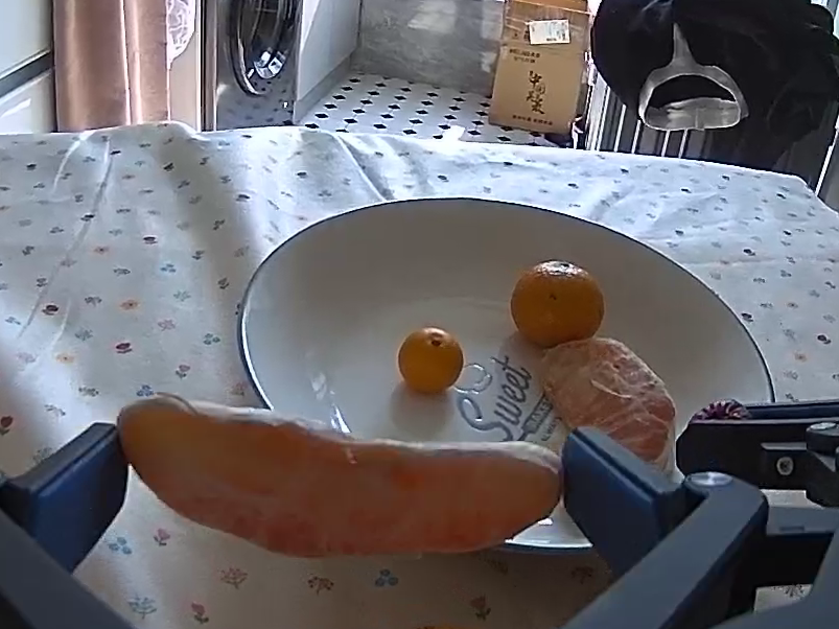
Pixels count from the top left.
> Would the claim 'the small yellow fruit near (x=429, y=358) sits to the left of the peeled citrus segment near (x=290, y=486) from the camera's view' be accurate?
no
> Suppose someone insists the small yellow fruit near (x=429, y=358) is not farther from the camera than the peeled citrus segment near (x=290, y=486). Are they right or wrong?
wrong
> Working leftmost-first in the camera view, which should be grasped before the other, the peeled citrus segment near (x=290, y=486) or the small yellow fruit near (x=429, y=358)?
the peeled citrus segment
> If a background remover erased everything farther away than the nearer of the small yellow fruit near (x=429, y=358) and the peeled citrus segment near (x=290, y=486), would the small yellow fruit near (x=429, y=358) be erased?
yes
